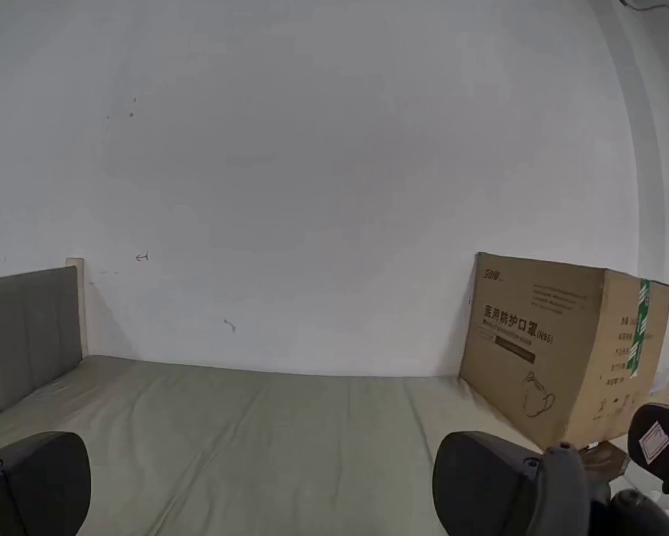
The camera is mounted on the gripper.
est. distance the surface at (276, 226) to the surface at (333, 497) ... 83.6 cm
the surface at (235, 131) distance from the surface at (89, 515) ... 115.4 cm
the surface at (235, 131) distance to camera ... 101.3 cm
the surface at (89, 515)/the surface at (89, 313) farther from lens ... The surface at (89, 313)
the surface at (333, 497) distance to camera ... 50.2 cm
